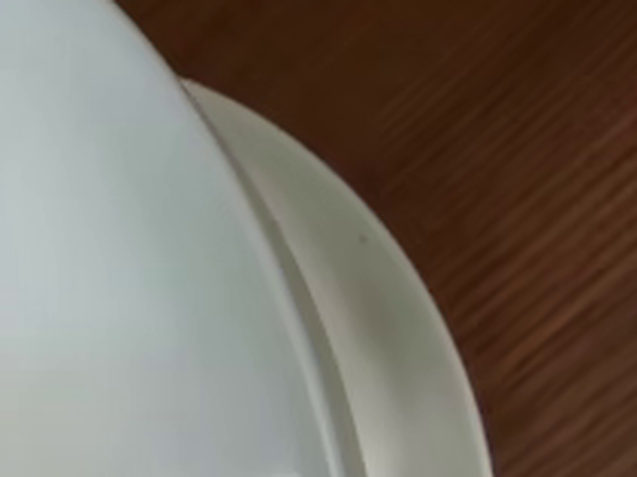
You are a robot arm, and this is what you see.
The scene depth at the point at (273, 40) is 21 centimeters.
The estimated depth of the point at (224, 61) from the camera is 21 centimeters.
The Euclidean distance from the point at (490, 4) to the point at (529, 191) measures 4 centimeters.
distance from the point at (617, 279) to the point at (224, 61) is roughly 9 centimeters
From the viewpoint of this photo, the point at (526, 445) is 19 centimeters away.
The real-world distance between the point at (617, 252) and the point at (273, 40) is approximately 8 centimeters.
Measured from the camera, the point at (529, 191) is 19 centimeters away.
The point at (490, 4) is at a depth of 20 centimeters.
